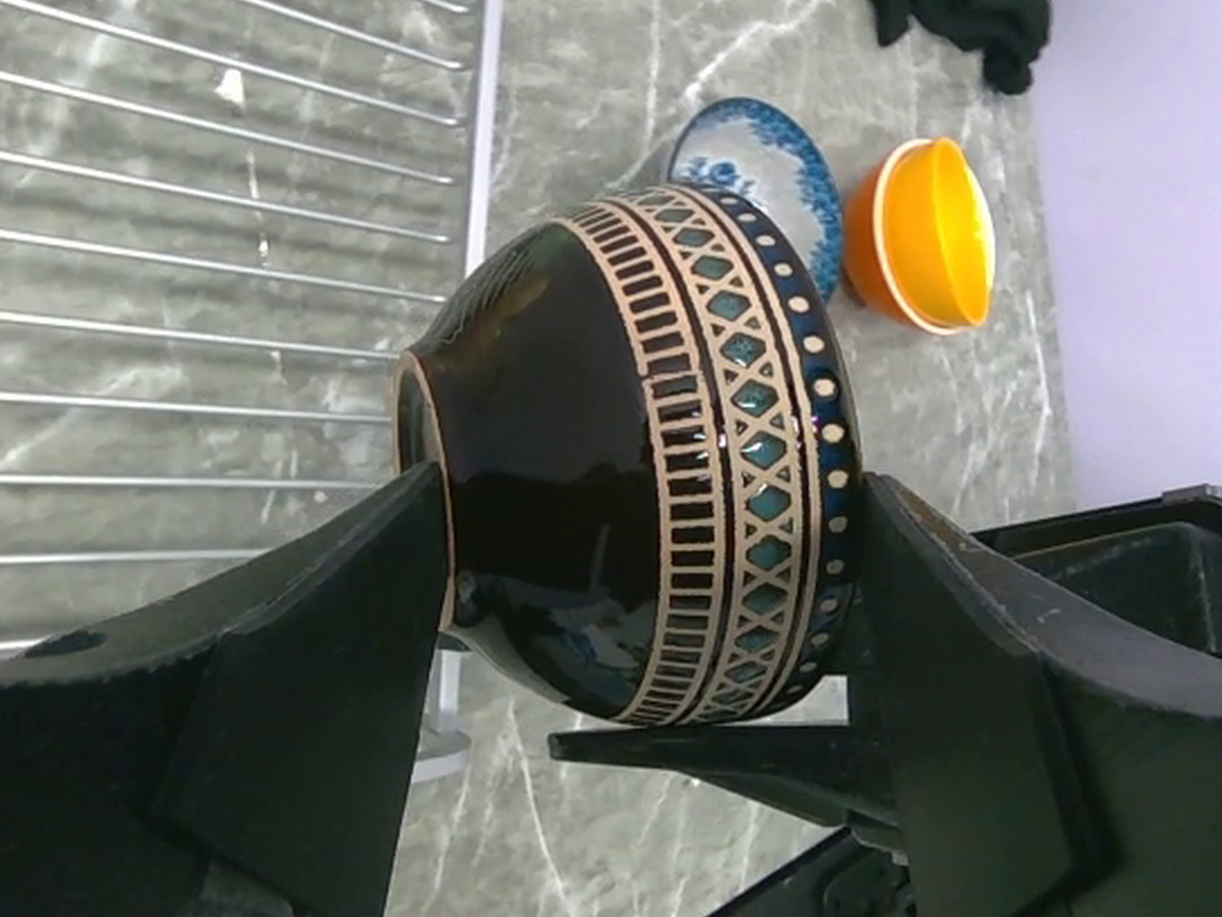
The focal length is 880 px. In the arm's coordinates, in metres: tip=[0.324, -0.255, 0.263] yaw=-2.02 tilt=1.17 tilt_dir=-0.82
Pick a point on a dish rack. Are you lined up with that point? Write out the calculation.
Dish rack: at (241, 55)
Where the gripper would land if it went straight down: (660, 489)
Error right in the image ≈ -0.023 m
Error up in the image ≈ 0.170 m
Image right, in the arm's axes = (cos(yaw), sin(yaw)) = (cos(-2.02), sin(-2.02)) = (-0.434, -0.901)
Image up, in the arm's axes = (-sin(yaw), cos(yaw)) = (0.901, -0.434)
Move = error right · image right + error up · image up = -0.023 · (-0.434, -0.901) + 0.170 · (0.901, -0.434) = (0.163, -0.053) m
New position = tip + move = (0.324, -0.255) + (0.163, -0.053) = (0.487, -0.308) m
Length of the move = √(0.163² + (-0.053)²) = 0.171 m
Lined up (within 0.02 m)? 0.171 ≥ 0.02, so no
